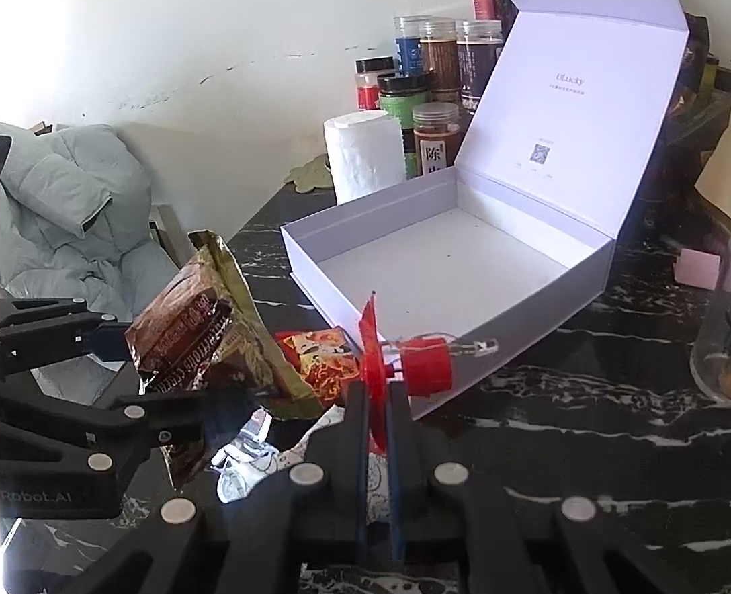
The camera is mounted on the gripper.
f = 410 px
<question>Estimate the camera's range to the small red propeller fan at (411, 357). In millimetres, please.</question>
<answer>134 millimetres.</answer>
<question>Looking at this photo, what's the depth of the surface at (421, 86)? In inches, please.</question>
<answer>19.4 inches.</answer>
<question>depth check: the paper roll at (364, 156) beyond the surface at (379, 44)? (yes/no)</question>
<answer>No.</answer>
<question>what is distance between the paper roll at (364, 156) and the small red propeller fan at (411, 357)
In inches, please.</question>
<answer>13.5 inches.</answer>
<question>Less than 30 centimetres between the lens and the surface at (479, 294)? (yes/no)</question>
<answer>No.</answer>
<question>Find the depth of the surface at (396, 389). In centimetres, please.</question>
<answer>11.8 centimetres.</answer>
